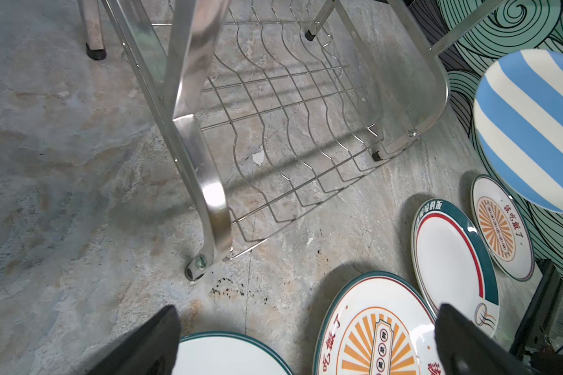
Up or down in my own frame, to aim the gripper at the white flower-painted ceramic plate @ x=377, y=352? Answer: down
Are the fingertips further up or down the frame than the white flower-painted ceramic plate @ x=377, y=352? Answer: up
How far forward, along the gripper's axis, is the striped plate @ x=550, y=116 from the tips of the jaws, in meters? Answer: 0.24
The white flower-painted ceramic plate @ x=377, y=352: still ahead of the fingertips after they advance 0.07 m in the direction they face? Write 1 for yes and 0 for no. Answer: 1
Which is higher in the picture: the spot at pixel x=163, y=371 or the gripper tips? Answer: the gripper tips
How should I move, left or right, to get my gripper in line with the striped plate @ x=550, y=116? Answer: right
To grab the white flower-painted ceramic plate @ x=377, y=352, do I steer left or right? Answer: right
